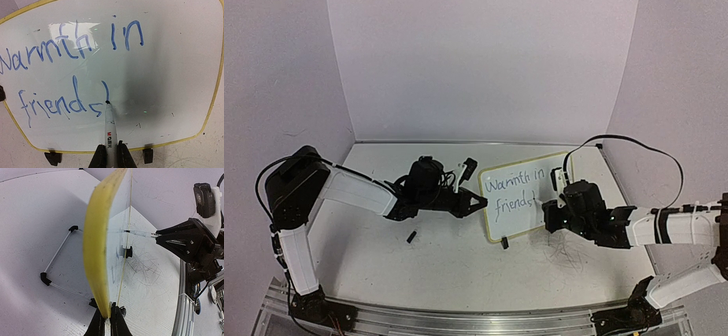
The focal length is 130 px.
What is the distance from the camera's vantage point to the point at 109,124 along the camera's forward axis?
0.377 feet

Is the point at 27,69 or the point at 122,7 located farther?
the point at 27,69

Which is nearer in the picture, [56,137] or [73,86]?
[73,86]

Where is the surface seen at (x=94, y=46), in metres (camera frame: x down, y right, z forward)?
(-0.034, -0.016, 0.115)

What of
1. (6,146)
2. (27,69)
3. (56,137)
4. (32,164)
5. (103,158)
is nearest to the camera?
(103,158)

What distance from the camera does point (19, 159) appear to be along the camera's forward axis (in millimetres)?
198

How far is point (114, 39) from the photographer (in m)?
0.11

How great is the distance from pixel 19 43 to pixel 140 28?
0.12 m

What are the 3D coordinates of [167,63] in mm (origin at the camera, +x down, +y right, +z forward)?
(-21, 56, 121)

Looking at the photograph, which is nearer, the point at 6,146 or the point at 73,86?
the point at 73,86

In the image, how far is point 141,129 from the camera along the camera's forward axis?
0.16 metres

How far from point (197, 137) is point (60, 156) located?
25.8cm

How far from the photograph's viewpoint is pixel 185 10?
0.317ft

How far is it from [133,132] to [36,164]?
8.04 inches

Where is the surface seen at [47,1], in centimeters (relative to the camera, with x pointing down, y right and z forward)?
(-7.6, -6.0, 9.3)

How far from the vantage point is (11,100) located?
5.59 inches

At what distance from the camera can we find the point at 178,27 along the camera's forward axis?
0.10 m

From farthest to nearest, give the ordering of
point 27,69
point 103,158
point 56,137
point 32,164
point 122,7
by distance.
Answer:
point 32,164 > point 56,137 > point 27,69 > point 122,7 > point 103,158

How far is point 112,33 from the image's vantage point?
4.31 inches

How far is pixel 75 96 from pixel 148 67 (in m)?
0.08

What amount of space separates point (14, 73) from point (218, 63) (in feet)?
0.81

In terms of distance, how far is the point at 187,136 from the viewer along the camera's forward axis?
0.574ft

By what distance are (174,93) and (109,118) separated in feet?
0.26
